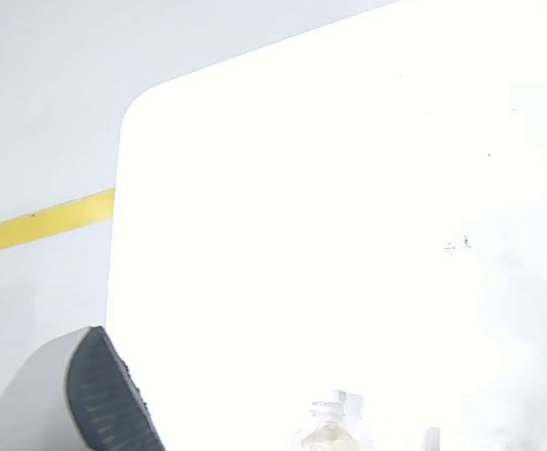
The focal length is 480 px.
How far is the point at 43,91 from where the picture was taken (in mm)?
1879

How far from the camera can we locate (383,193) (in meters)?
0.45

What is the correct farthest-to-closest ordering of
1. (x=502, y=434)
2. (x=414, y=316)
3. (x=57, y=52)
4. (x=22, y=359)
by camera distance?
1. (x=57, y=52)
2. (x=22, y=359)
3. (x=414, y=316)
4. (x=502, y=434)

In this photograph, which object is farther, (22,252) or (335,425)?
(22,252)

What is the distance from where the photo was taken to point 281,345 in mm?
452

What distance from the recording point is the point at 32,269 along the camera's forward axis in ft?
5.46

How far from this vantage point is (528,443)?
12.54 inches

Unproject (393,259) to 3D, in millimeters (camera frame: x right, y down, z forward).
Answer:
(106, 28, 422)

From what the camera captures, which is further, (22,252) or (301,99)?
(22,252)

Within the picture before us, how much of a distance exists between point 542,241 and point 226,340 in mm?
309

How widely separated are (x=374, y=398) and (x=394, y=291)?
0.315 ft

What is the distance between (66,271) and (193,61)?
0.72 metres

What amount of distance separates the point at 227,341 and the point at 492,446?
273 mm

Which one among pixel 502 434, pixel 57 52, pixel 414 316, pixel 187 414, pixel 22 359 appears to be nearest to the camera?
pixel 502 434

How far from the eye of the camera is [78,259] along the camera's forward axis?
1569 millimetres

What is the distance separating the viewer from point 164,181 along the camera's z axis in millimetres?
587

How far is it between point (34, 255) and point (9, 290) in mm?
148

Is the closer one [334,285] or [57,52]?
[334,285]

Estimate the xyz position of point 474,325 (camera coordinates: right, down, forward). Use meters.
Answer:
(0.164, 0.078, 0.370)

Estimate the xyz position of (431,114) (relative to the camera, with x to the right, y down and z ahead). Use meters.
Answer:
(0.139, -0.099, 0.440)

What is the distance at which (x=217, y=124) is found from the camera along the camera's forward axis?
1.871 feet

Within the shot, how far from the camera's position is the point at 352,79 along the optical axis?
49.1 cm

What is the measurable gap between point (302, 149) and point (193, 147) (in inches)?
5.45
